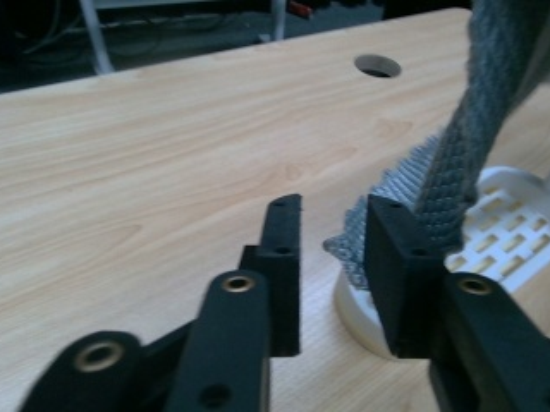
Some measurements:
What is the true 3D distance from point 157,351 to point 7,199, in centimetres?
21.9 centimetres

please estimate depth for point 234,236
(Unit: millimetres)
222 millimetres

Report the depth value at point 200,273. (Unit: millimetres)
203 millimetres

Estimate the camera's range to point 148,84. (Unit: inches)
12.7 inches

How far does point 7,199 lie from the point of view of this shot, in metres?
0.230 metres

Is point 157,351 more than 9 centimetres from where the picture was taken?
no

